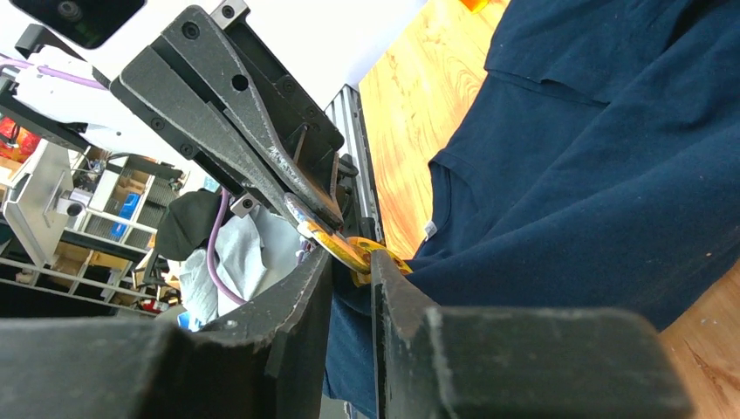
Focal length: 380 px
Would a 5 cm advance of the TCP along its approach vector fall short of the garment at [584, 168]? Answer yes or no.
yes
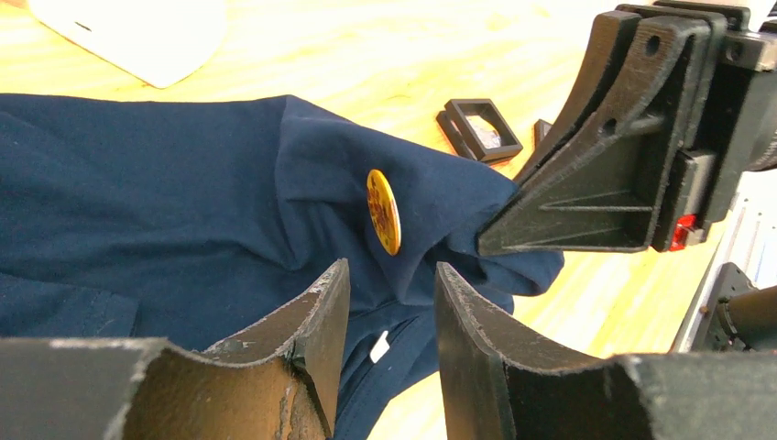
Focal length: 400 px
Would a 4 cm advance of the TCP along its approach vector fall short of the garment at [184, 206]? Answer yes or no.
yes
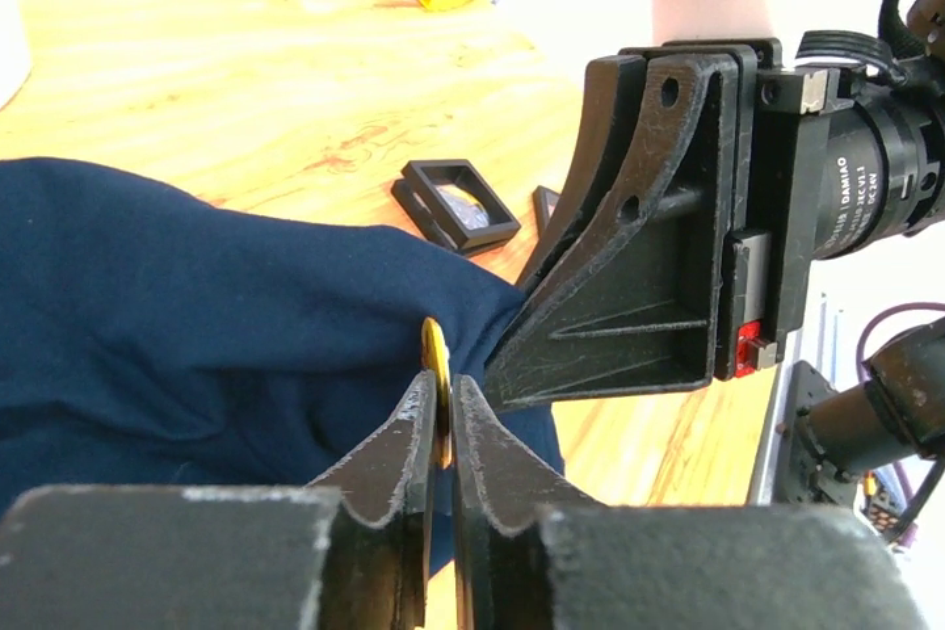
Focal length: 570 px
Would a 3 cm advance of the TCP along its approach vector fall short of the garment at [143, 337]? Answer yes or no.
yes
